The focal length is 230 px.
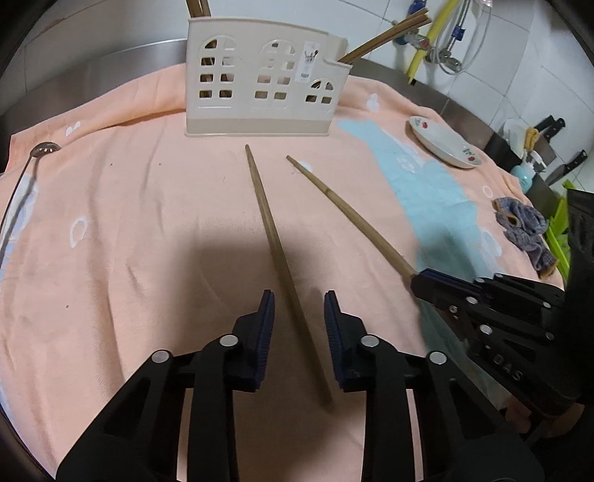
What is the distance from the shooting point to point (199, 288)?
4.93 inches

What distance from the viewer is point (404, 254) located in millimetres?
181

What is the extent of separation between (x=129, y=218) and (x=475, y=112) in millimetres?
743

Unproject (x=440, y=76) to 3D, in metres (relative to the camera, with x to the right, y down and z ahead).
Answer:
(0.375, -0.433, 0.403)

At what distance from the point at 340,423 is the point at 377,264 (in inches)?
4.59

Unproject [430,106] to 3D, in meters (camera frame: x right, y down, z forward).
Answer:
(0.349, -0.353, 0.455)

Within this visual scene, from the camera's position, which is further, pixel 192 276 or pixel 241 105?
pixel 241 105

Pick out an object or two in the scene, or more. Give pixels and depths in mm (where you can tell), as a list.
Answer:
- small flowered dish (444, 147)
- metal slotted spoon (44, 148)
- bottle (531, 167)
- peach towel (129, 223): 137 mm
- holder (260, 81): 198 mm
- grey cloth (527, 230)

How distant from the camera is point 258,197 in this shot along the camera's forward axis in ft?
0.601

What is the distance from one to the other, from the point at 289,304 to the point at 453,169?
405 mm

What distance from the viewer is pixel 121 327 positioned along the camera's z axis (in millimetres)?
95

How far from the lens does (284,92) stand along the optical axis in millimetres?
216

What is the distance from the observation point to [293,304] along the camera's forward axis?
0.133 meters

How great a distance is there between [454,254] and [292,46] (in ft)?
0.894

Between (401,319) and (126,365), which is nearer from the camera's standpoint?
(126,365)

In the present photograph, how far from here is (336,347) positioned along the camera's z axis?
0.079m

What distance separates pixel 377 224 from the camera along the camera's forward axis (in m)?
0.197

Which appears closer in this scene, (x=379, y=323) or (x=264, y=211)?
(x=379, y=323)
